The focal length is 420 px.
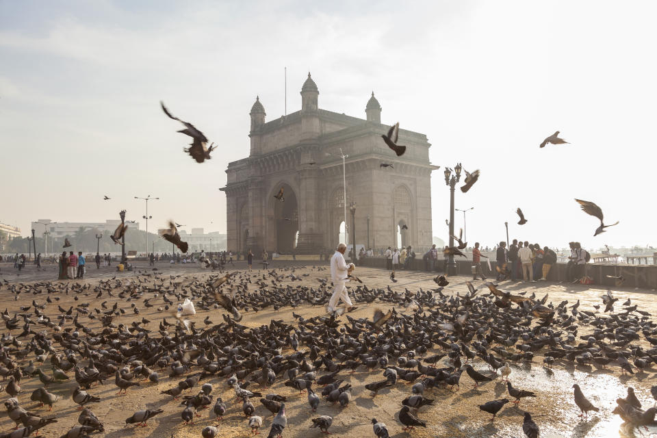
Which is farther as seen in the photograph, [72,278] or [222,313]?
[72,278]

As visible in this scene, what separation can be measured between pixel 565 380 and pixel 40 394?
601 cm

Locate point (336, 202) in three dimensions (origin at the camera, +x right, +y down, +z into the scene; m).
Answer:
(0.87, -1.77, 46.25)

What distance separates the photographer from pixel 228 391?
16.5ft

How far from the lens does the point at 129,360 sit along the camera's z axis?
18.9ft

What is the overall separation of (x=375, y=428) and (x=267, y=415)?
1.34m

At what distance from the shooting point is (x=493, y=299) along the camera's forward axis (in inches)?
459

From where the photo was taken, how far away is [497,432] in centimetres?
384

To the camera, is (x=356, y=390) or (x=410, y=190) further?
(x=410, y=190)

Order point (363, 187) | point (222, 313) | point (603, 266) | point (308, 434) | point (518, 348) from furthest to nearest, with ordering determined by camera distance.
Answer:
point (363, 187) → point (603, 266) → point (222, 313) → point (518, 348) → point (308, 434)

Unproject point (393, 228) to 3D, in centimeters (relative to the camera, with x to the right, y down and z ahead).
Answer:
(664, 95, 4309)

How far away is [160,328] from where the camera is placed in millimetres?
7430

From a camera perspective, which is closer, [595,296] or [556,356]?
[556,356]

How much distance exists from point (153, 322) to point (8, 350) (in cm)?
323

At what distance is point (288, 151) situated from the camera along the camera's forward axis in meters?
48.6

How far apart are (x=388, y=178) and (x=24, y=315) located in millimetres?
37076

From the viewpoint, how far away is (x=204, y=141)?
5492 mm

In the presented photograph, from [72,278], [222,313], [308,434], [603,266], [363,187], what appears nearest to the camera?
[308,434]

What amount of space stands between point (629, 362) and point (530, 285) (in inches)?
415

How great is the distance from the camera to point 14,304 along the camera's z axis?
12922 millimetres

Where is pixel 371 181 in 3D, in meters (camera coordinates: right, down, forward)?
(4.35, -3.81, 42.03)

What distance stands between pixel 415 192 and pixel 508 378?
135ft

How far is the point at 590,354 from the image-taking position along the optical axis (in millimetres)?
5656
